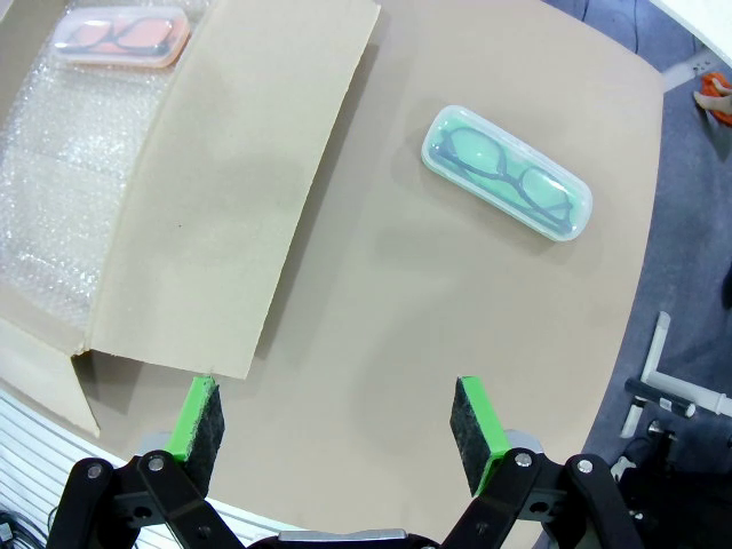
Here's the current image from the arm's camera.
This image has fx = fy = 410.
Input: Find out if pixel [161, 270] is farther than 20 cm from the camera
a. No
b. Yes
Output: b.
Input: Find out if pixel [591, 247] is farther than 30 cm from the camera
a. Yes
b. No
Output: a.
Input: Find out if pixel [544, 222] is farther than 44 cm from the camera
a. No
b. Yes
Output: a.
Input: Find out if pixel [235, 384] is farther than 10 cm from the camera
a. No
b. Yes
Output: b.
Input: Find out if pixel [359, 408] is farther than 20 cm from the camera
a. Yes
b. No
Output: a.
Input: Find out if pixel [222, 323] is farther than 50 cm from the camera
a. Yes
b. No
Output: b.
